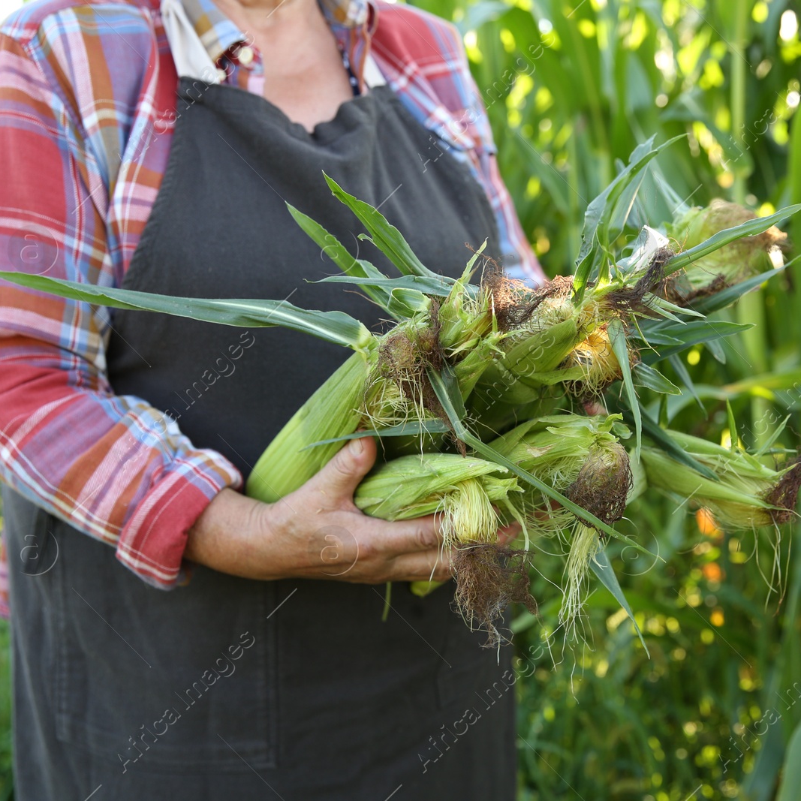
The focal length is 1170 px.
Query: i need the depth for the rolled-up shirt sleeve at (52, 336)
Options: 33 inches | 23 inches
Result: 33 inches
Query: How wide must the gripper open to fit around the fresh corn cob at (733, 483)?
Options: 1 inch | 2 inches
Result: 2 inches
